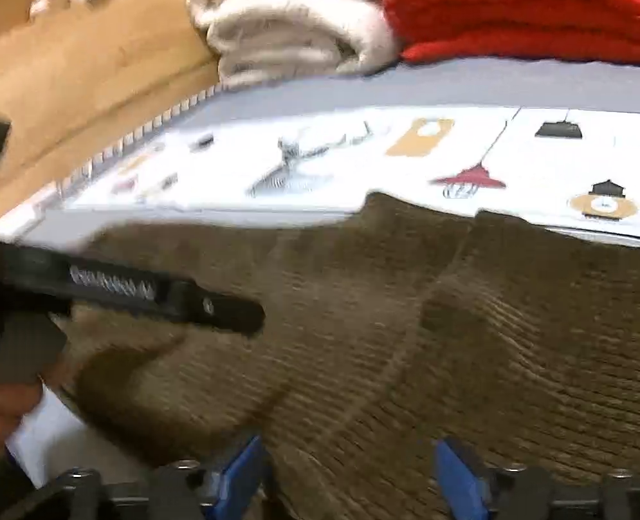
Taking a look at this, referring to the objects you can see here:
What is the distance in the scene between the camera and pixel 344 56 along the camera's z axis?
100.8cm

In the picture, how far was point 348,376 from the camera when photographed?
257mm

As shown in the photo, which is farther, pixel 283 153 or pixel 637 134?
pixel 283 153

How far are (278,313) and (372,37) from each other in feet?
2.606

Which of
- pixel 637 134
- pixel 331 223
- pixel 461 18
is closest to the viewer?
pixel 331 223

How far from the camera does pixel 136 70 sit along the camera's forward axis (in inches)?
44.72

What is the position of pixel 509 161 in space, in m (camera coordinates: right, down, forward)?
(0.191, -0.106, 0.462)

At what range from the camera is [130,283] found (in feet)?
0.590

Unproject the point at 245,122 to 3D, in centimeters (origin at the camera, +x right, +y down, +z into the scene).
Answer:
(-14.4, -26.7, 90.1)

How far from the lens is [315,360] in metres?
0.284

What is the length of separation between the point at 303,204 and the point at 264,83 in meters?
0.811

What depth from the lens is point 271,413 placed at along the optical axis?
255mm

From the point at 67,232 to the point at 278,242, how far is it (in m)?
0.509

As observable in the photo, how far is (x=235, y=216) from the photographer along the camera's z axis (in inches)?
21.11

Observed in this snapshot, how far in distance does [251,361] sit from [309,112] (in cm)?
62.4

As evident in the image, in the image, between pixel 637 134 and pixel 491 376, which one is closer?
pixel 491 376

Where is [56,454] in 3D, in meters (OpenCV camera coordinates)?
(-0.197, 0.134, 0.295)

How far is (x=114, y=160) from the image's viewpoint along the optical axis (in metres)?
1.026

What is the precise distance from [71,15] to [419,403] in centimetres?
120.6

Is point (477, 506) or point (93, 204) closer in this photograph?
point (477, 506)

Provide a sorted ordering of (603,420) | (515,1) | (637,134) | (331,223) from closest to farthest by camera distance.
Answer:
1. (603,420)
2. (331,223)
3. (637,134)
4. (515,1)

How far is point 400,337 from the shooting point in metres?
0.267

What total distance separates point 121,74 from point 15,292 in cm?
111.7
